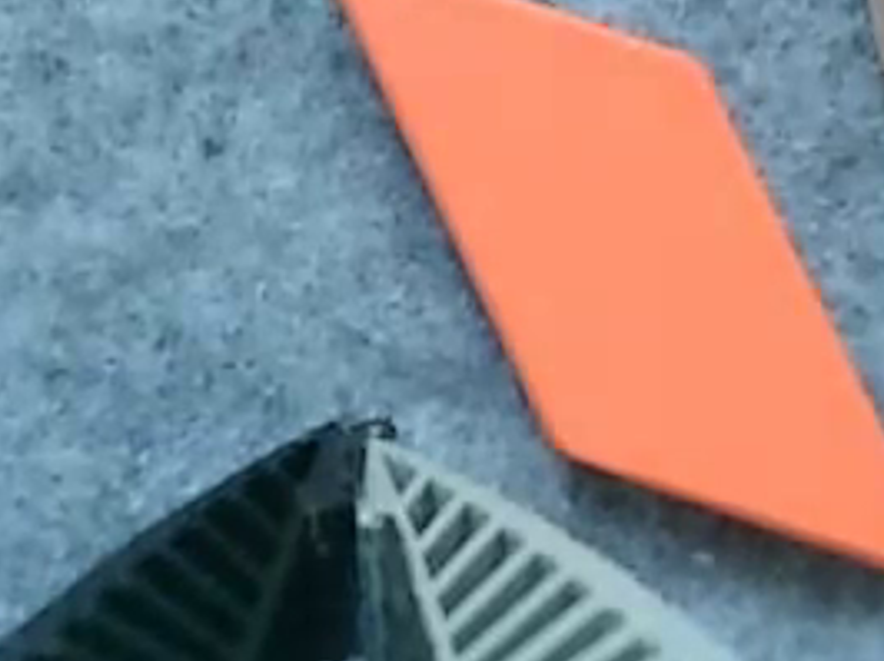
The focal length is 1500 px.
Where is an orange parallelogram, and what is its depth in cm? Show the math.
Position in the image: (593, 177)
Endpoints: (498, 328), (766, 195)
Size in pixels = sqrt((766 - 498)**2 + (328 - 195)**2) = 299 px
Real size ~ 2.4 cm
Distance = focal length * real size / size in pixels = 1500 * 2.4 / 299 = 12.0 cm
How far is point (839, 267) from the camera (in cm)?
13.1
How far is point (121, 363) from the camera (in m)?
0.133
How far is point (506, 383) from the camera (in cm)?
13.2
